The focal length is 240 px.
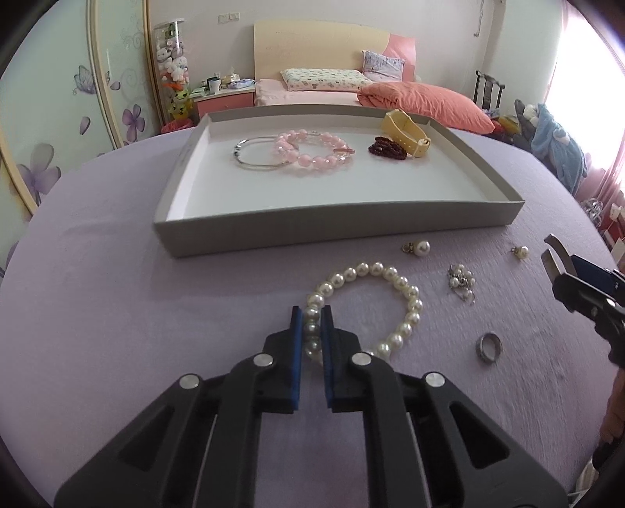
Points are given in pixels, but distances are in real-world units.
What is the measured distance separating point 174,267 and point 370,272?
132mm

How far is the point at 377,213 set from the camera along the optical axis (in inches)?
5.81

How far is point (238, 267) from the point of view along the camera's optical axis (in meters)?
0.15

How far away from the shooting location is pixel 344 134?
0.28 m

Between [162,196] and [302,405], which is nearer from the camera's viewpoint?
[302,405]

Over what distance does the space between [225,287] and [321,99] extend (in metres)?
1.49

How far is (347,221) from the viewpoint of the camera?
0.15m

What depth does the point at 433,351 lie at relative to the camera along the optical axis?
0.12 meters

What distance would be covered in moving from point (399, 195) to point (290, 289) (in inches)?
5.30

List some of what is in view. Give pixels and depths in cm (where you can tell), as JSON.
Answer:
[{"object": "pearl bracelet", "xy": [367, 309]}, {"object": "grey tray", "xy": [336, 231], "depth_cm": 15.6}]

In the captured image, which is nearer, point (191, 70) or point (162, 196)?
point (162, 196)

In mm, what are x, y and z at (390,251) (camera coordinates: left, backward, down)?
(-56, -164, -3)

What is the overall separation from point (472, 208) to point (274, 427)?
20.2cm

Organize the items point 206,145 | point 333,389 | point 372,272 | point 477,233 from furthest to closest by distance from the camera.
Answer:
point 206,145 > point 477,233 > point 372,272 > point 333,389

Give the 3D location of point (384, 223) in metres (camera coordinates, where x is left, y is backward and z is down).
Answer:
(-0.050, -0.157, -0.022)

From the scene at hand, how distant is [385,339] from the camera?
0.406ft

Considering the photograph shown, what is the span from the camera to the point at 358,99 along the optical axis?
1.27 m

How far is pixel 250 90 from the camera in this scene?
1416 millimetres
